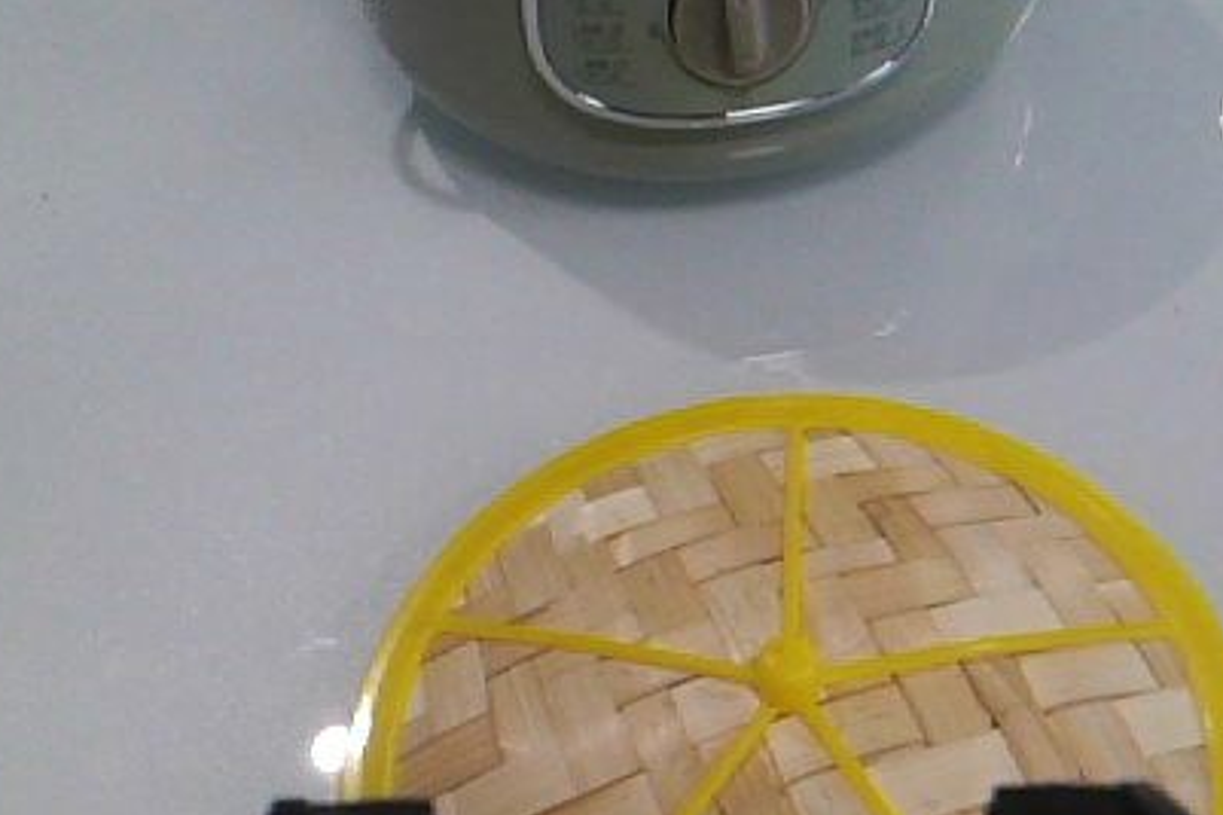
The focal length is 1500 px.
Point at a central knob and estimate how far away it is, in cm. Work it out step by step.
Pixel: (742, 13)
Endpoints: (672, 18), (812, 18)
Size in pixels = 812 - 672 = 140 px
True size: about 4.1 cm
Depth = focal length * true size / size in pixels = 1500 * 4.1 / 140 = 43.9 cm
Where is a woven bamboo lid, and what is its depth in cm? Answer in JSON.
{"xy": [709, 697], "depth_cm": 35.7}
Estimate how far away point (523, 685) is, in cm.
37.2
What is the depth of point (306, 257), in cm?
50.8
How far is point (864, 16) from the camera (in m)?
0.442
